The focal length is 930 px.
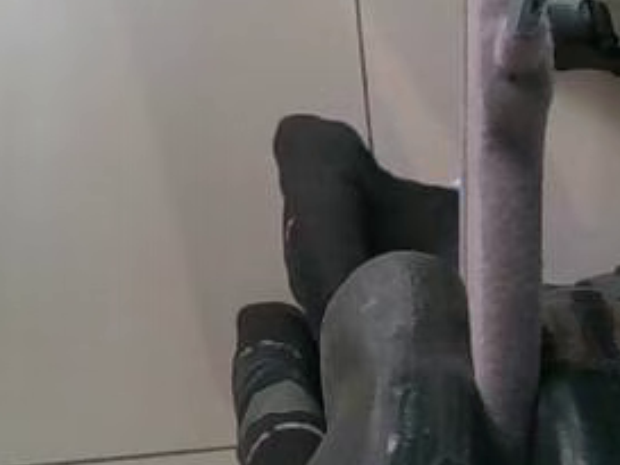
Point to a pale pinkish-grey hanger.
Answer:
(500, 119)

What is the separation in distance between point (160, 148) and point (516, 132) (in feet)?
2.279

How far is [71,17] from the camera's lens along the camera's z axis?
758 mm

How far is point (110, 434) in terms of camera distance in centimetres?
74.7

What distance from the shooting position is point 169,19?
752 mm

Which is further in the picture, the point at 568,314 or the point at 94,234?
the point at 94,234

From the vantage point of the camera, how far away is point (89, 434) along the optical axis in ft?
2.456

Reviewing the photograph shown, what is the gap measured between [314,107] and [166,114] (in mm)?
118

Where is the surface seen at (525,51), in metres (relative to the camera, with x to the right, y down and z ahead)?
(0.017, -0.014, 0.071)

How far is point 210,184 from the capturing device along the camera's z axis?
747 millimetres

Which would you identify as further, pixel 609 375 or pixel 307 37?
pixel 307 37

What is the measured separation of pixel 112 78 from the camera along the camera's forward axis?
75.5cm

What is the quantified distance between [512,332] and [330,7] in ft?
2.305

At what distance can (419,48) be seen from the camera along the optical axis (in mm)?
734

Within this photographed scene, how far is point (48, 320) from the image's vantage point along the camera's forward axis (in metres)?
0.755

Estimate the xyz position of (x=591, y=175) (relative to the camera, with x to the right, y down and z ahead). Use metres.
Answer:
(0.234, -0.047, 0.743)
